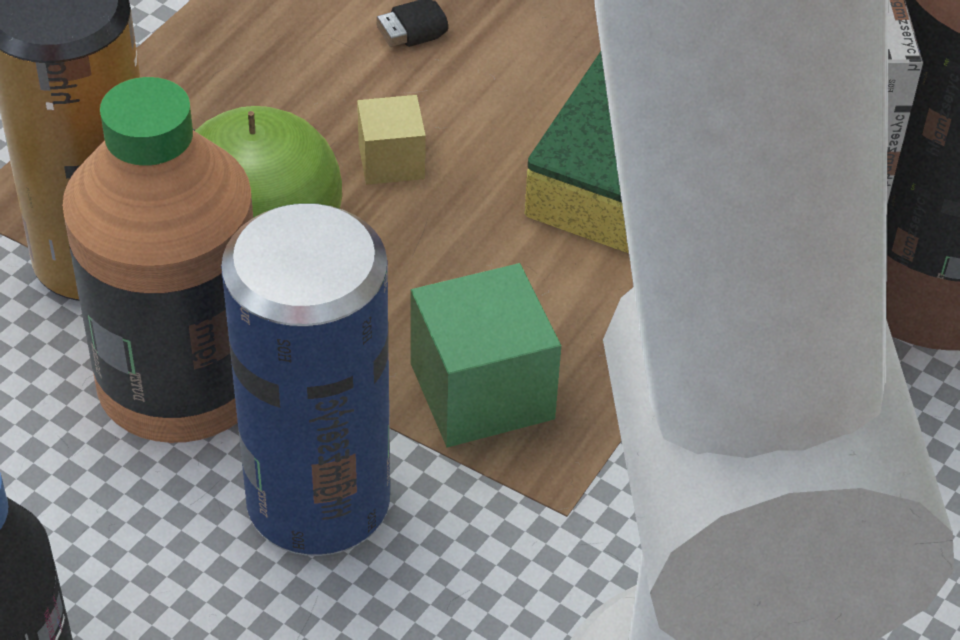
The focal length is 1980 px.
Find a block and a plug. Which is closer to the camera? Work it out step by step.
Block: pixel (484, 354), depth ~ 72.4 cm
Plug: pixel (413, 23), depth ~ 89.6 cm
Comparison: 72.4 < 89.6
Closer to the camera: block
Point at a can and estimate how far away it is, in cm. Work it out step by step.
Pixel: (311, 375)
Edges: (233, 380), (388, 379)
Span in the image = sqrt((388 - 233)**2 + (380 - 379)**2) = 155 px
Real span ~ 5.2 cm
Distance = focal length * real span / span in the image = 1980 * 5.2 / 155 = 66.4 cm
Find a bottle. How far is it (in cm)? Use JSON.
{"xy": [156, 263], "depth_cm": 67.6}
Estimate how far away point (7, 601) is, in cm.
59.6
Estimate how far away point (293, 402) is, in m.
0.648
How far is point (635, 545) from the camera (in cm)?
72.5
